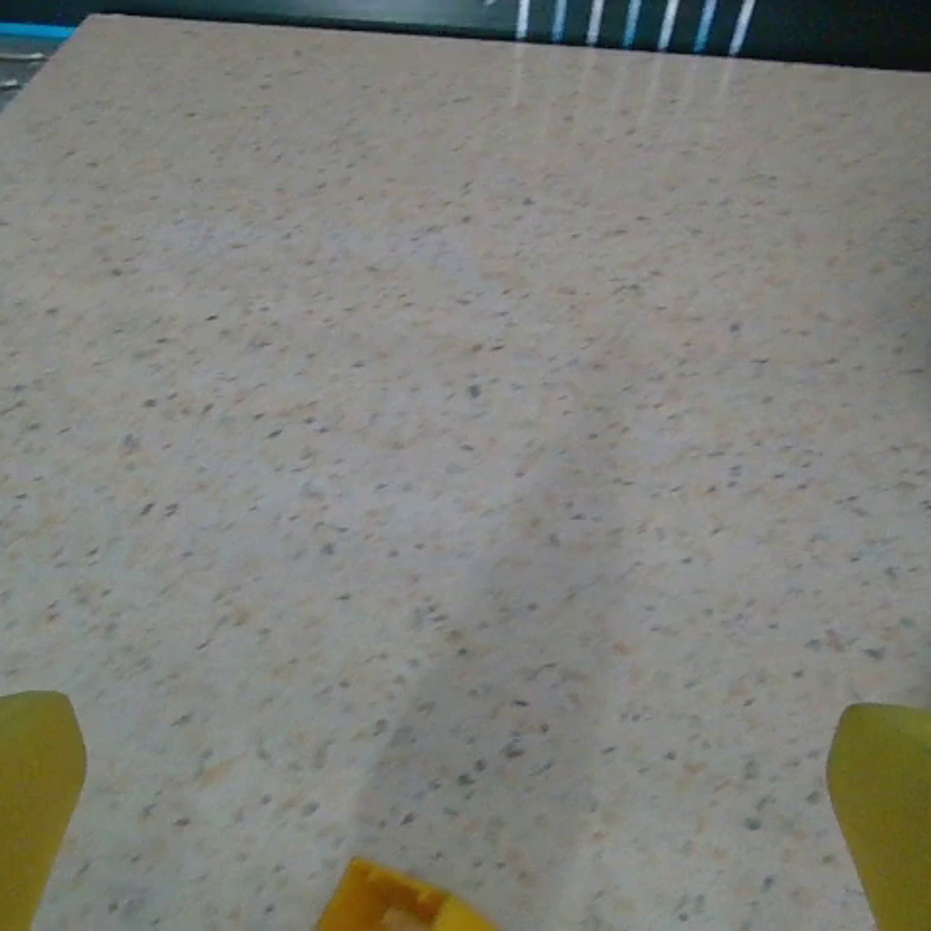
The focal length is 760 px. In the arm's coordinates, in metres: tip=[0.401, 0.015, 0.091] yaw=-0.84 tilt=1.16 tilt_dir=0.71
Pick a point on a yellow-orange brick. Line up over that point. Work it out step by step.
Yellow-orange brick: pixel (396, 898)
Where the gripper would land: (434, 875)
Error right in the picture ≈ -0.007 m
Error up in the picture ≈ -0.007 m
Picture right, in the arm's axes = (cos(yaw), sin(yaw)) = (cos(-0.84), sin(-0.84)) = (0.667, -0.745)
Picture up, in the arm's axes = (-sin(yaw), cos(yaw)) = (0.745, 0.667)
Move = error right · picture right + error up · picture up = -0.007 · (0.667, -0.745) + (-0.007) · (0.745, 0.667) = (-0.010, 0.001) m
New position = tip + move = (0.401, 0.015) + (-0.010, 0.001) = (0.391, 0.016) m
Length of the move = √((-0.010)² + 0.001²) = 0.010 m
Lined up before the move (within 0.02 m)? 0.010 < 0.02, so yes
